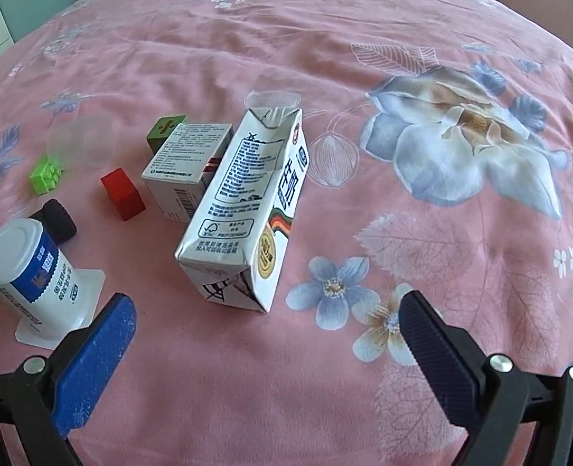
The depth of the spot at (228, 144) is 19.7 centimeters.
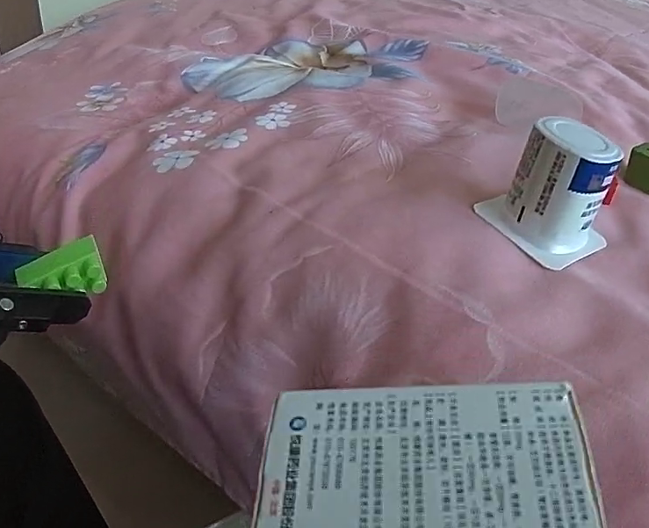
The depth of the spot at (224, 33) is 65.5 centimeters.
